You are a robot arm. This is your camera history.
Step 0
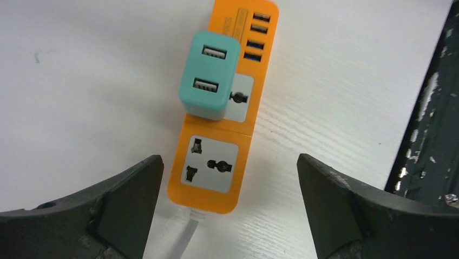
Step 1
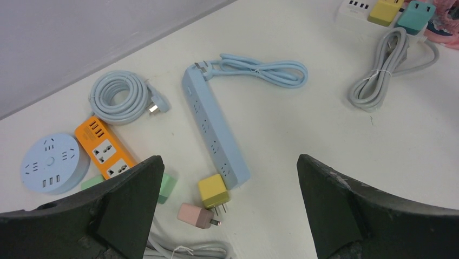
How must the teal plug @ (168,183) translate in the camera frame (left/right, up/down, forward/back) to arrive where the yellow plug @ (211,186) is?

7.0cm to the right, 0.3cm down, 0.6cm back.

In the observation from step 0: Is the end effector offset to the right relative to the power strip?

Yep.

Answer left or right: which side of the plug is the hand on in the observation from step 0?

Right.

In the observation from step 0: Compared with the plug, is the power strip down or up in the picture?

Down.

